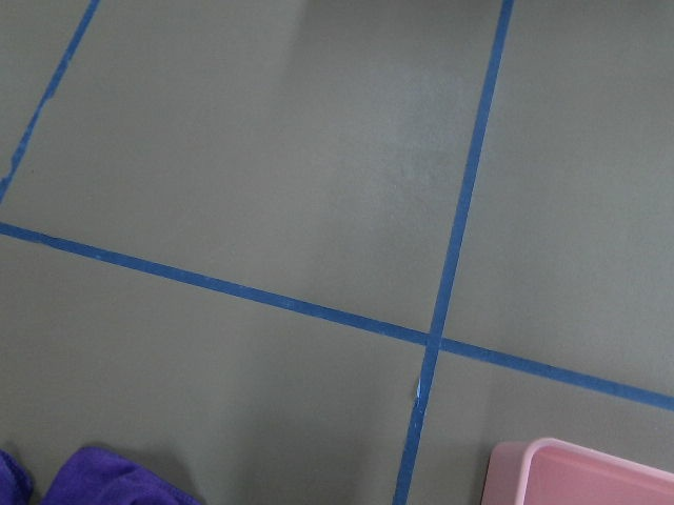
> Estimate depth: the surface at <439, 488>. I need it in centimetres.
35.3 centimetres
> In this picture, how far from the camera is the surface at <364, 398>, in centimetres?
37.3 centimetres
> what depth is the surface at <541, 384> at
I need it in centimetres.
36.9 centimetres
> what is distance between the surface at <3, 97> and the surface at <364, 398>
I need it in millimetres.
438 millimetres
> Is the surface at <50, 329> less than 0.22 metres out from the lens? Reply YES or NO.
NO
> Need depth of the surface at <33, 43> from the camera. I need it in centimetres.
47.9 centimetres
